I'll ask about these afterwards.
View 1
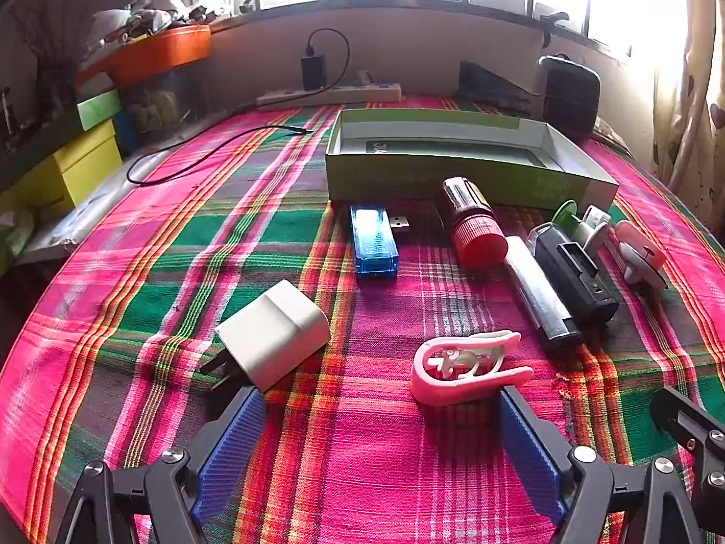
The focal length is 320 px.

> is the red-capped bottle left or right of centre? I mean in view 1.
right
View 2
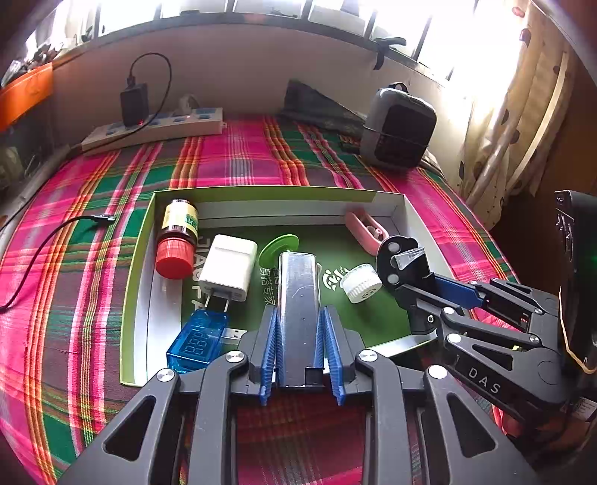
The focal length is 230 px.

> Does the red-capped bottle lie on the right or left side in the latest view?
left
